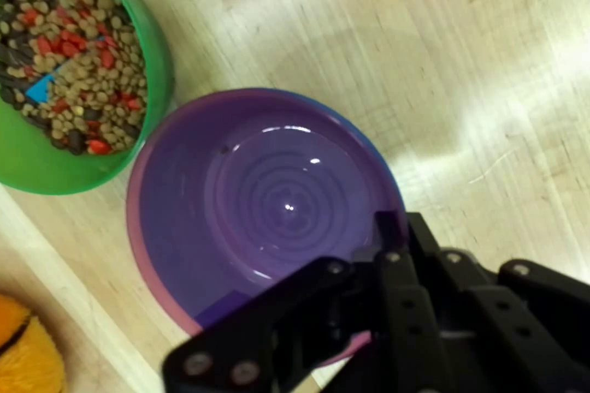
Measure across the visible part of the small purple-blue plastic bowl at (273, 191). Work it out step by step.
True size ≈ 10.6 cm
Edge pixels: (131, 243), (370, 143)
Size in the image = √((370 - 131)² + (243 - 143)²) = 259 px
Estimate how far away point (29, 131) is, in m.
0.22
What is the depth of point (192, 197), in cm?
18.5
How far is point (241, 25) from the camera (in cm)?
20.8
